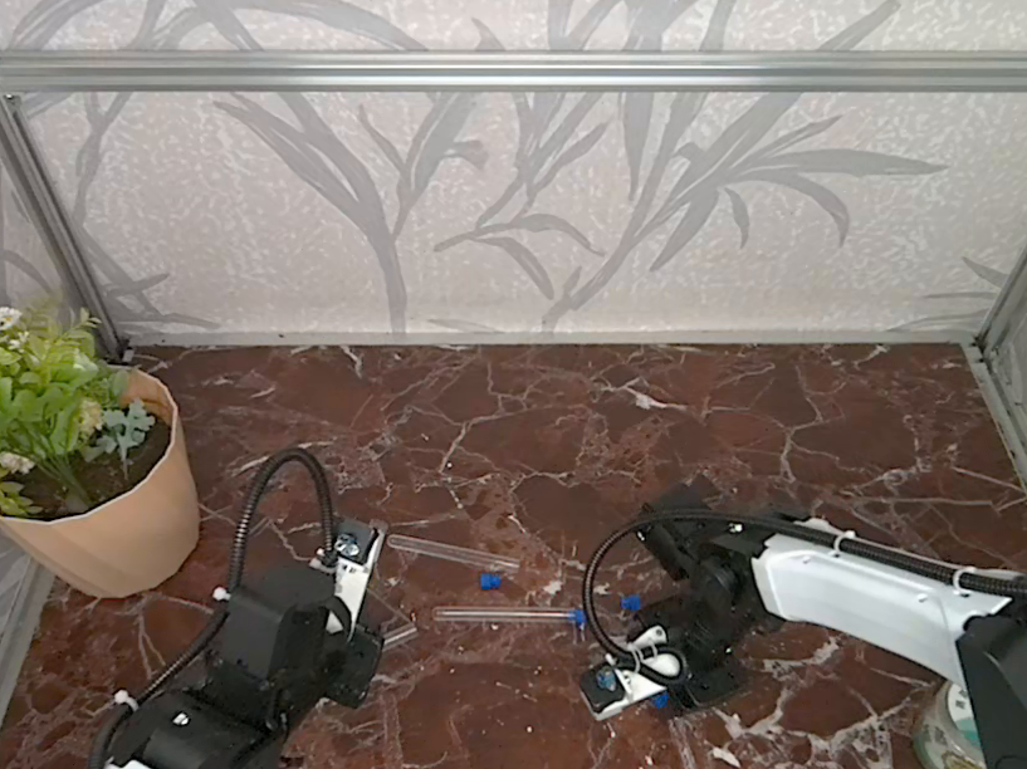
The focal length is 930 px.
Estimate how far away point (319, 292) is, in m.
1.211
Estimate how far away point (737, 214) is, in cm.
113.3
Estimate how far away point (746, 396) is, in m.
1.180
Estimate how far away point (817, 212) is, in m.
1.129
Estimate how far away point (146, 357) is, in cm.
122.2
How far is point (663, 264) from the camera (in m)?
1.193
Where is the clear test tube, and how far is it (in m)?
(466, 615), 0.972 m
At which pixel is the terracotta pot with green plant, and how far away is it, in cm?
(83, 466), 95.3 cm
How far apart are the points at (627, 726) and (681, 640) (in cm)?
15.7
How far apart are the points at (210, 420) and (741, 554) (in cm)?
73.4
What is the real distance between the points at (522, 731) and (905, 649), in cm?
43.4
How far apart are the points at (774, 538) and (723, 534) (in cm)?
4.4
